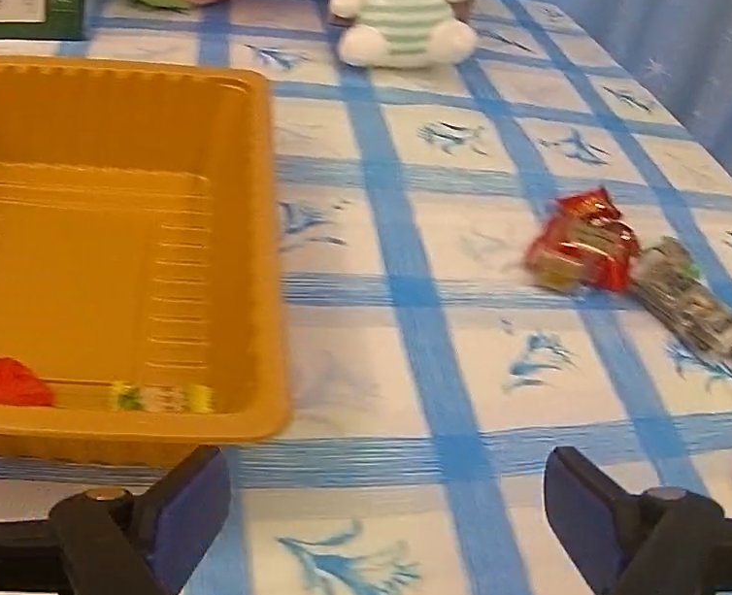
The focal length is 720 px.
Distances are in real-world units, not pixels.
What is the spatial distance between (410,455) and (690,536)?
9.97 inches

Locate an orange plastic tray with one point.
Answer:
[225,253]

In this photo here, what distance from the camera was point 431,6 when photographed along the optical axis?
0.570 meters

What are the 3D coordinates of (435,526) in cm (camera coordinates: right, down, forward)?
(3.0, 10.0, 30.5)

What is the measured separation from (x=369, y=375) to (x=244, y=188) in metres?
0.114

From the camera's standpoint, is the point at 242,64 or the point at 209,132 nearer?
the point at 209,132

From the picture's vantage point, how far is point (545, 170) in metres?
0.532

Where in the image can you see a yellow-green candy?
[162, 396]

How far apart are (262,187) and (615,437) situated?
22.1 cm

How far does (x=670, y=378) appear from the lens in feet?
1.310

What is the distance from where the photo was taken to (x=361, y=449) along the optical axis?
328mm

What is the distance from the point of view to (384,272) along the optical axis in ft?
1.377

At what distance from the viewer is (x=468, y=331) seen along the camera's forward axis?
1.305ft

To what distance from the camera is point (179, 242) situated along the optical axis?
0.405 metres

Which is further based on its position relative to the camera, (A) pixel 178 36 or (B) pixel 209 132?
(A) pixel 178 36

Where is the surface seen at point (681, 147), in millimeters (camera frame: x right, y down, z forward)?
(292, -140, 620)

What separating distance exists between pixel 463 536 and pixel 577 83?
20.22 inches

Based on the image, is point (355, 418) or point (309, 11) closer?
point (355, 418)

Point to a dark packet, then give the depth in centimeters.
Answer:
[682,292], 42.9 centimeters

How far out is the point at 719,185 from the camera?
0.583 metres
